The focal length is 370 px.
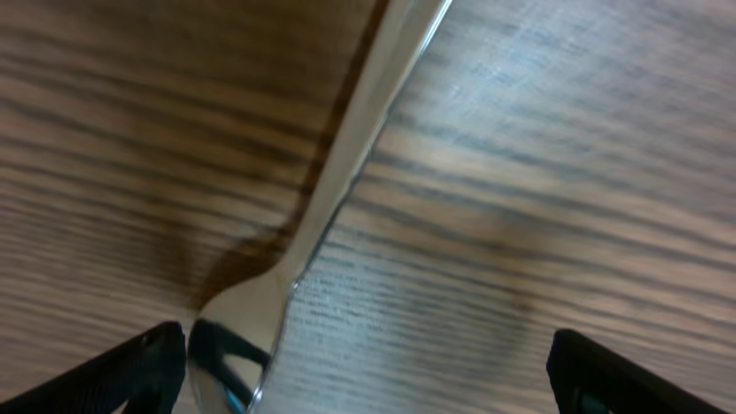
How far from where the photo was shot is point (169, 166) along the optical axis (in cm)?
8.9

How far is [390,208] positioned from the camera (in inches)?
3.64

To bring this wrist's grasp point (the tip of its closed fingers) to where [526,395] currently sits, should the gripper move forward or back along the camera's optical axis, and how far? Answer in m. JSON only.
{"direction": "forward", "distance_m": 0.019}

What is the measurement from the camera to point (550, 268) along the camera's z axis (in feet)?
0.323

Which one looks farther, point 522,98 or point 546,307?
point 546,307

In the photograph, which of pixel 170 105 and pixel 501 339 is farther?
pixel 501 339

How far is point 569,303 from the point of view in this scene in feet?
0.336

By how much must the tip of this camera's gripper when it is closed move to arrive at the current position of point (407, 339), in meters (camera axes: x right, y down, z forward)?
(0.012, 0.004, 0.012)

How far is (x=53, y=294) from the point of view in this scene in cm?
10.2

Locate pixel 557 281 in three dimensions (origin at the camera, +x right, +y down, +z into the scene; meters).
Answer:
(0.050, 0.020, 0.100)

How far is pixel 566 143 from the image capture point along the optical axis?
8.7 cm

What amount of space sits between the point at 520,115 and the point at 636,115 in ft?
0.087

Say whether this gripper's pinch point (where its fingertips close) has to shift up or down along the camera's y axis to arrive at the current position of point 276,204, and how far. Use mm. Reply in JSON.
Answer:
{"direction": "up", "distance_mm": 35}

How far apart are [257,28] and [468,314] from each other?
0.290ft

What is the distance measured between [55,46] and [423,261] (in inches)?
3.81

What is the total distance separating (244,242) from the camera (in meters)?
0.096

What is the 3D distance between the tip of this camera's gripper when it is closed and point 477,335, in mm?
34

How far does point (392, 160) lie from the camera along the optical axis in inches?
3.47

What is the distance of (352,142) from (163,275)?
6.3 centimetres

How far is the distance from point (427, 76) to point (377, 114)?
0.53 inches

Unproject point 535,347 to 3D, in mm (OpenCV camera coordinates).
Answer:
(48, 41, 108)

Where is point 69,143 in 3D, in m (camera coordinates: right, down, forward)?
(-0.071, -0.015, 0.087)

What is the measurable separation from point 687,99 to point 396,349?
0.310 feet

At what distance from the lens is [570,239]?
0.313 feet

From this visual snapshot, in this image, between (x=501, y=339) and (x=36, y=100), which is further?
(x=501, y=339)
